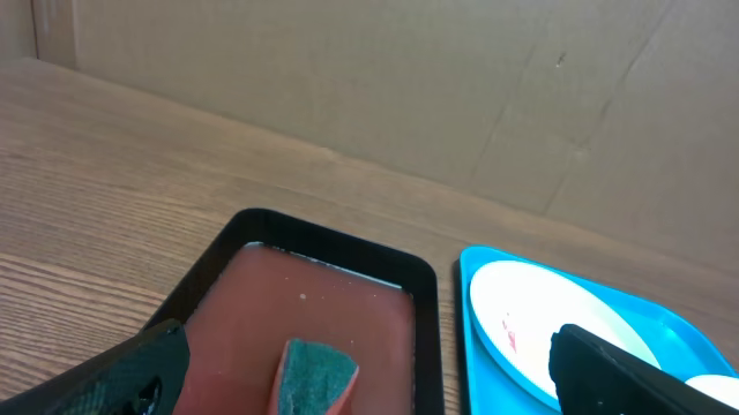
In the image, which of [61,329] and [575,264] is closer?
[61,329]

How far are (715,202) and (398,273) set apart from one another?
605 mm

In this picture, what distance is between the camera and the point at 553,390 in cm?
29.9

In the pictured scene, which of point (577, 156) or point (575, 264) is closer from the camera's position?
point (575, 264)

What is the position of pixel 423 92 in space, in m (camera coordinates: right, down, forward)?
(0.079, -0.177, 0.570)

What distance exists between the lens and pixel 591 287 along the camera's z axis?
1.494ft

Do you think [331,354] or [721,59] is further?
[721,59]

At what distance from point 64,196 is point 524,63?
1.899 ft

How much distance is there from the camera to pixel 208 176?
17.33 inches

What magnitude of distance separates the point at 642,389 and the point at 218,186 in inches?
17.01

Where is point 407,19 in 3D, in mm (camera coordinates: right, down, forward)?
(50, -268, 525)

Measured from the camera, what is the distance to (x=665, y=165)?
0.593 m

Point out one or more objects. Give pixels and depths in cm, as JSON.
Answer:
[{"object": "green sponge", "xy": [314, 377], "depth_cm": 23.3}]

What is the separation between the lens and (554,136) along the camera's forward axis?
0.586 meters

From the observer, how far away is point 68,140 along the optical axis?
0.421 meters

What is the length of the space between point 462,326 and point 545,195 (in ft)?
1.238

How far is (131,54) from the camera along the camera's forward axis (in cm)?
57.7

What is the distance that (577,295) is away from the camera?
41.7 centimetres
